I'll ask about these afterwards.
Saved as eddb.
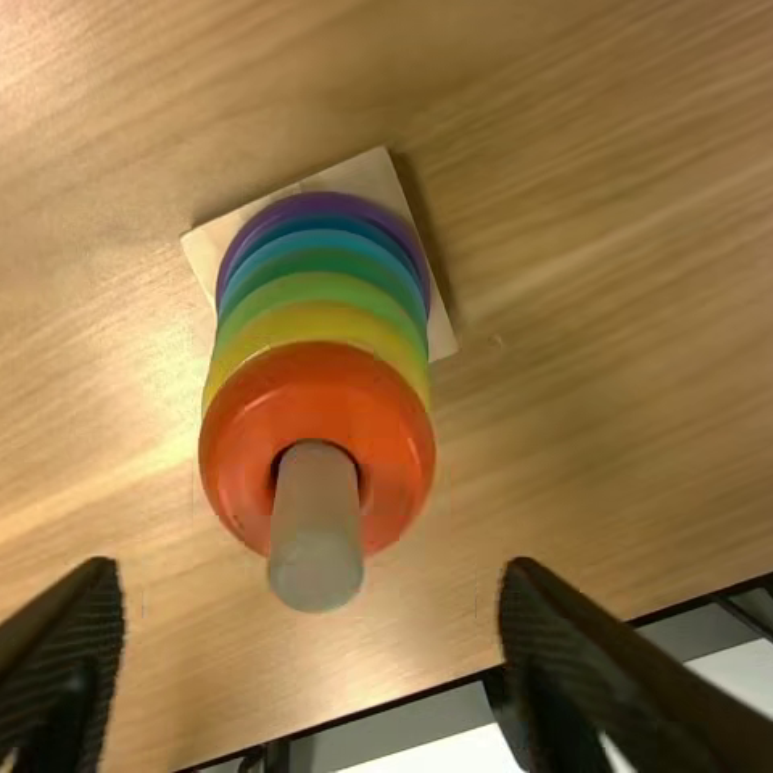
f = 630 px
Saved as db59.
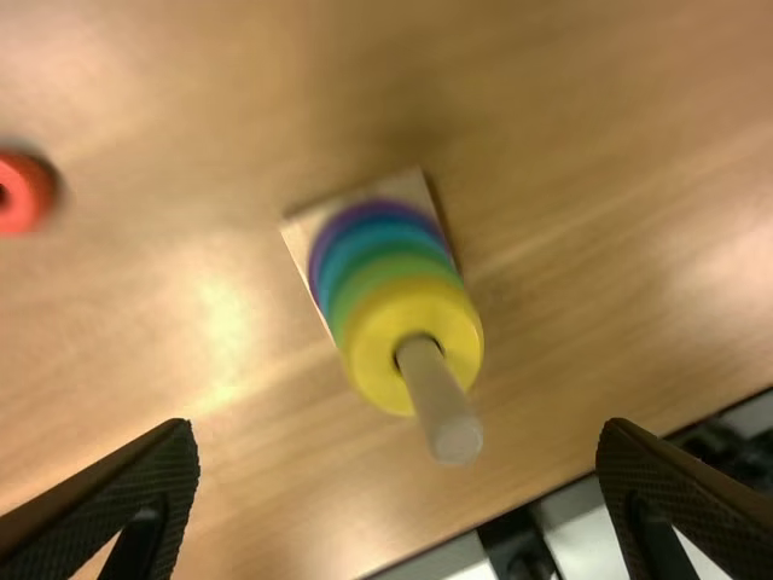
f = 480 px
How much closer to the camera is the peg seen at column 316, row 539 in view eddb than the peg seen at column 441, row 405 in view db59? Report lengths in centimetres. 3.1 centimeters.
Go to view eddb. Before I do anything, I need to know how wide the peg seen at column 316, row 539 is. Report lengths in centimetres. Approximately 1.3 centimeters.
